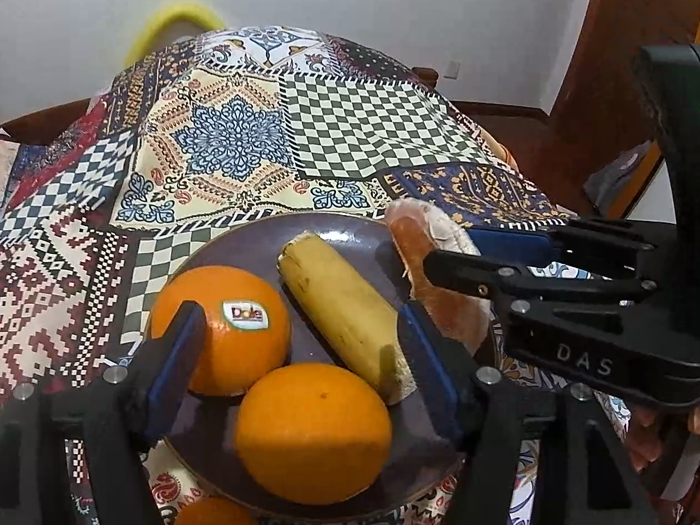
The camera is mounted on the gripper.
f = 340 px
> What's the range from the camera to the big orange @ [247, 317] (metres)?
0.137 metres
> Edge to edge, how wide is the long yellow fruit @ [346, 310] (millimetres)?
36 millimetres
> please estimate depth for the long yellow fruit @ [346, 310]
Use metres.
0.165 metres
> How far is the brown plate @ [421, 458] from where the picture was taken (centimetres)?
12.5 centimetres
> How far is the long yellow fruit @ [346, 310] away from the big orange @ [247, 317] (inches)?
2.1 inches
